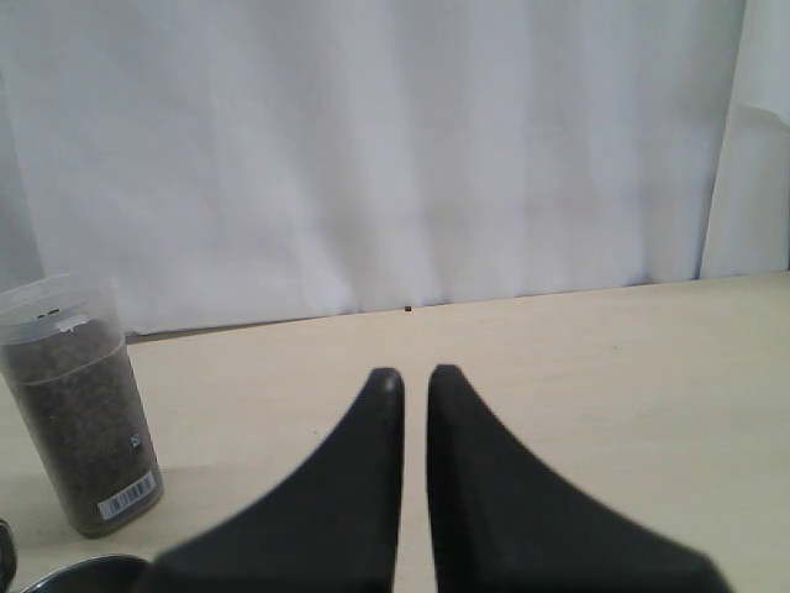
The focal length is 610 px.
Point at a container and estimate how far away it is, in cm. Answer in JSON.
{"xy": [64, 358], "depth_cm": 38.0}
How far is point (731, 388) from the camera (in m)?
0.52
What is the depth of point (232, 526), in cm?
6.2
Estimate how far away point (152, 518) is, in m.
0.44
